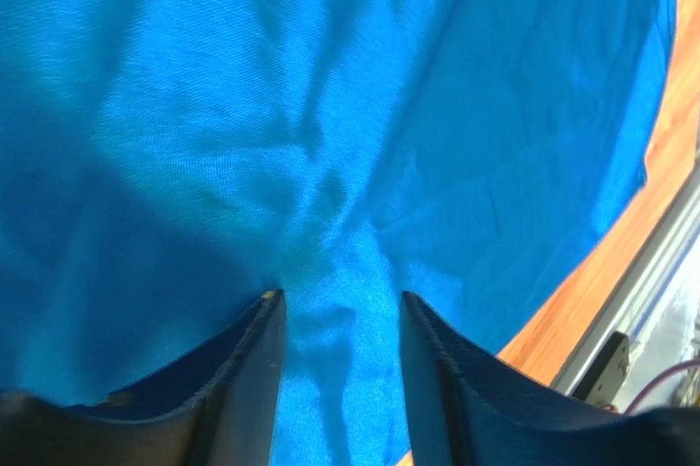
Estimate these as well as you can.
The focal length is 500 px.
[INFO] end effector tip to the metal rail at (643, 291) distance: 38.3cm.
